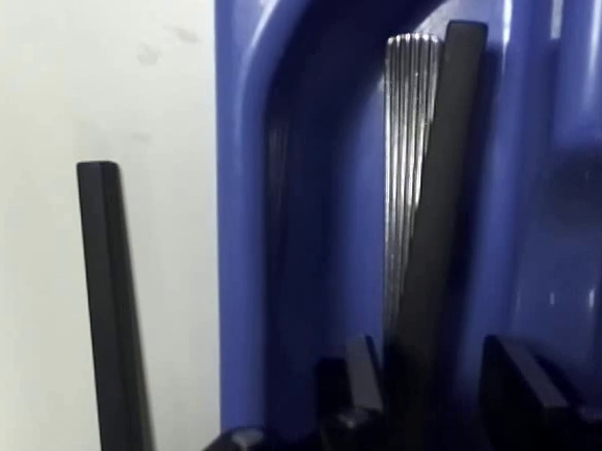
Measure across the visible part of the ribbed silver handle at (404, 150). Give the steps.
Physical size ≈ 7.0 cm
Opposite edges: (390, 326), (414, 34)
Size in the image = sqrt((414 - 390)^2 + (326 - 34)^2) = 293 px
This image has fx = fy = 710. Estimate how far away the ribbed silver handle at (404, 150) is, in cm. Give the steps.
Distance = focal length * physical size / size in the image = 710 * 7.0 / 293 = 17.0 cm
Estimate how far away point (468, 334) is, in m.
0.18
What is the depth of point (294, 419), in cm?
17.4
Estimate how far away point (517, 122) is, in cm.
16.4
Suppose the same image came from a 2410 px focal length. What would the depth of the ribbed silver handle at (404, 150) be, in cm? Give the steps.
Distance = focal length * physical size / size in the image = 2410 * 7.0 / 293 = 57.6 cm
